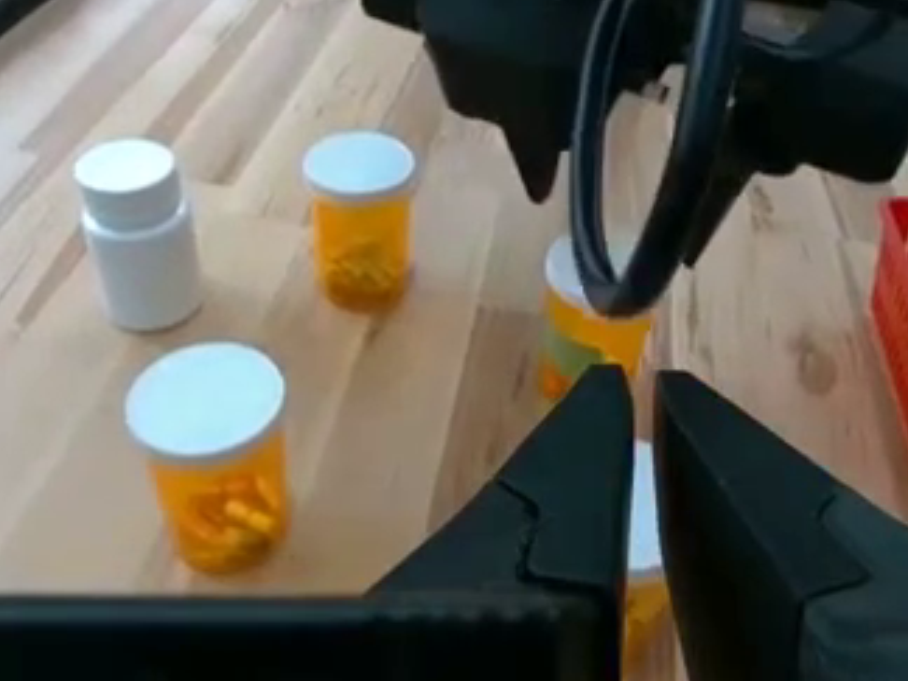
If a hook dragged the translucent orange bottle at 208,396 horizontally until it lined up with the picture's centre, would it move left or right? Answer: right
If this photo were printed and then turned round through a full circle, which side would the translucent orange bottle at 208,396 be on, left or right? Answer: left
